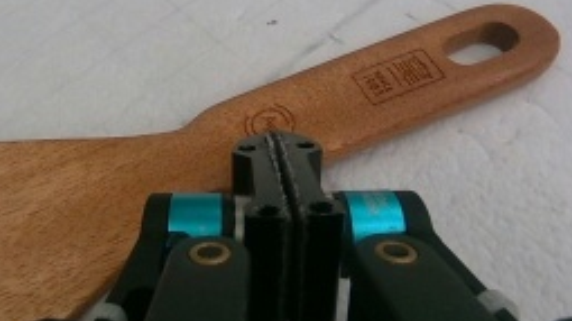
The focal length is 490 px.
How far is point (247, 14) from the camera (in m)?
0.140
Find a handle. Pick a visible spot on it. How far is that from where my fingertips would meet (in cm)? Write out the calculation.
Where the fingertips would meet: at (260, 185), depth: about 11.2 cm
Handle: at (382, 90), depth: about 10.3 cm
Ahead = object depth - fingertip depth = 10.3 - 11.2 = -0.9 cm
Right of the fingertips: about 2.5 cm
Down from the fingertips: about -2.0 cm
Distance = sqrt(ahead^2 + right^2 + down^2) = sqrt((-0.9)^2 + 2.5^2 + (-2.0)^2) = 3.3 cm
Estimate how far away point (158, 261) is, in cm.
7.1
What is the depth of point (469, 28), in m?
0.111
